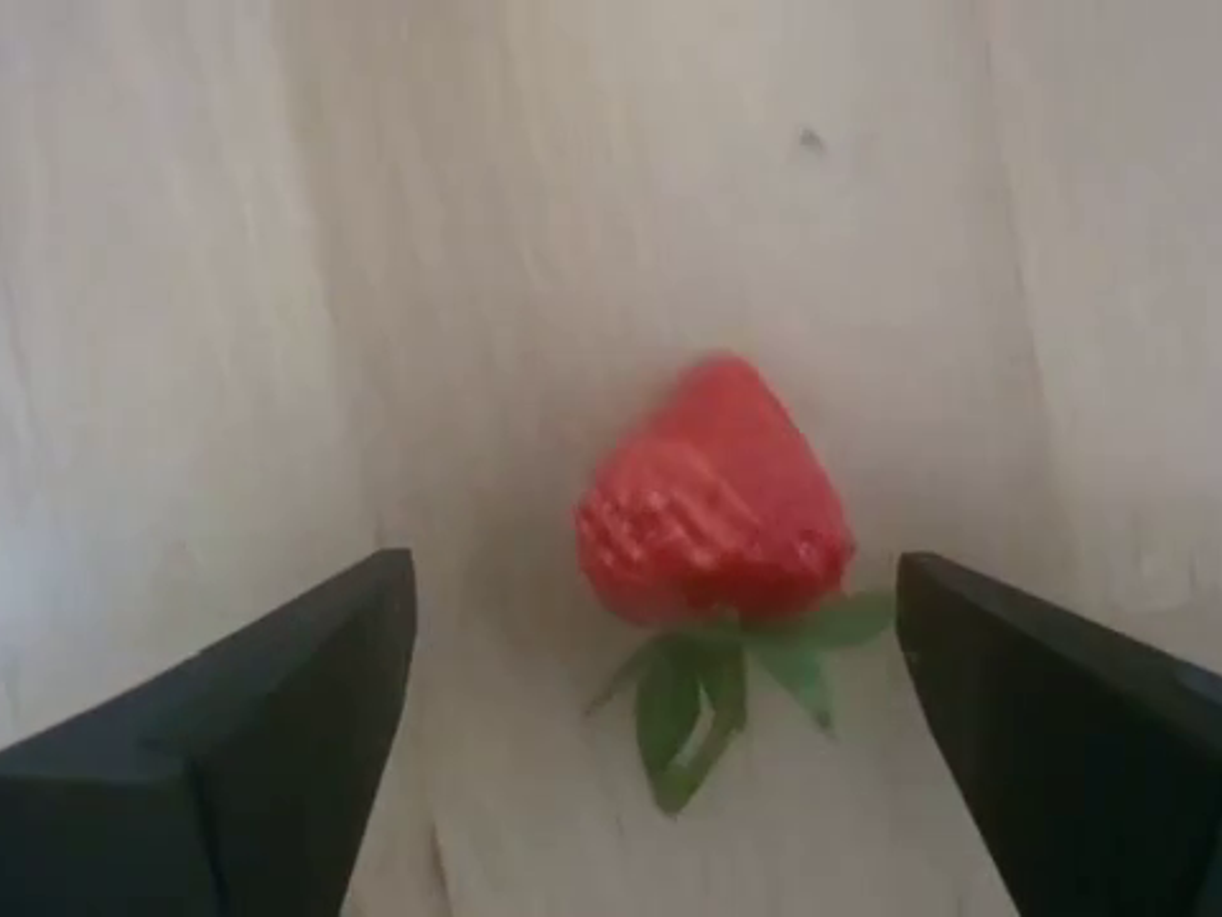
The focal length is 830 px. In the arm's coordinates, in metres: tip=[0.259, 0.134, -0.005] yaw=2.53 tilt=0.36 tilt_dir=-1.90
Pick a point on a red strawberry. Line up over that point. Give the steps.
Red strawberry: at (711, 513)
Going straight down, the gripper lands at: (672, 597)
Offset right in the image ~ 0.004 m
Offset up in the image ~ 0.013 m
Image right, in the arm's axes = (cos(yaw), sin(yaw)) = (cos(2.53), sin(2.53)) = (-0.819, 0.574)
Image up, in the arm's axes = (-sin(yaw), cos(yaw)) = (-0.574, -0.819)
Move = offset right * image right + offset up * image up = 0.004 * (-0.819, 0.574) + 0.013 * (-0.574, -0.819) = (-0.011, -0.008) m
Goal = tip + move = (0.259, 0.134) + (-0.011, -0.008) = (0.248, 0.126) m
Length of the move = sqrt((-0.011)**2 + (-0.008)**2) = 0.014 m
Lined up before the move (within 0.02 m)? 0.014 < 0.02, so yes
